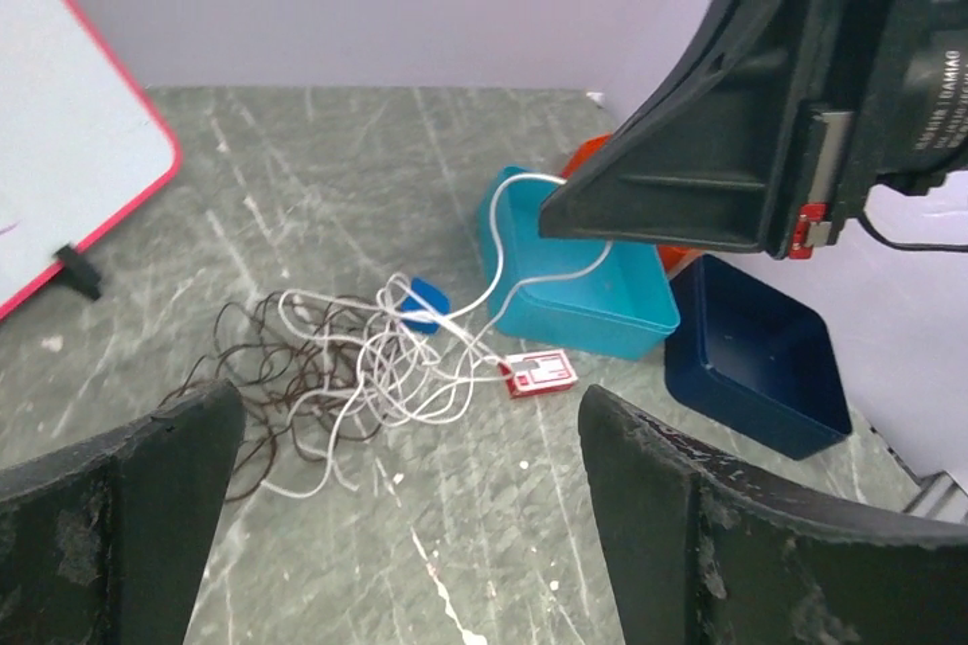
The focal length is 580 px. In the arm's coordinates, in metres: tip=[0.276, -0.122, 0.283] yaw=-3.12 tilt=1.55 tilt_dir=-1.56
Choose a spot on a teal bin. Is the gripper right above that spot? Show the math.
Teal bin: pixel (605, 315)
Spot straight below the gripper: (259, 612)
Gap right in the picture: about 0.259 m
Gap up in the picture: about 0.262 m
Picture right, in the arm's axes = (cos(yaw), sin(yaw)) = (cos(-3.12), sin(-3.12)) = (-1.000, -0.022)
Picture up, in the arm's axes = (-sin(yaw), cos(yaw)) = (0.022, -1.000)
Move = gap right * picture right + gap up * picture up = 0.259 * (-1.000, -0.022) + 0.262 * (0.022, -1.000) = (-0.253, -0.268) m
Goal = tip + move = (0.276, -0.122) + (-0.253, -0.268) = (0.023, -0.390) m
Distance to move = sqrt((-0.253)^2 + (-0.268)^2) = 0.369 m
Lined up (within 0.02 m)? 0.369 >= 0.02, so no
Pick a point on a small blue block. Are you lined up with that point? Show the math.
Small blue block: pixel (430, 294)
Spot straight below the gripper: (259, 612)
Gap right in the picture: about 0.099 m
Gap up in the picture: about 0.265 m
Picture right, in the arm's axes = (cos(yaw), sin(yaw)) = (cos(-3.12), sin(-3.12)) = (-1.000, -0.022)
Picture up, in the arm's axes = (-sin(yaw), cos(yaw)) = (0.022, -1.000)
Move = gap right * picture right + gap up * picture up = 0.099 * (-1.000, -0.022) + 0.265 * (0.022, -1.000) = (-0.093, -0.267) m
Goal = tip + move = (0.276, -0.122) + (-0.093, -0.267) = (0.183, -0.389) m
Distance to move = sqrt((-0.093)^2 + (-0.267)^2) = 0.283 m
Lined up (within 0.02 m)? 0.283 >= 0.02, so no
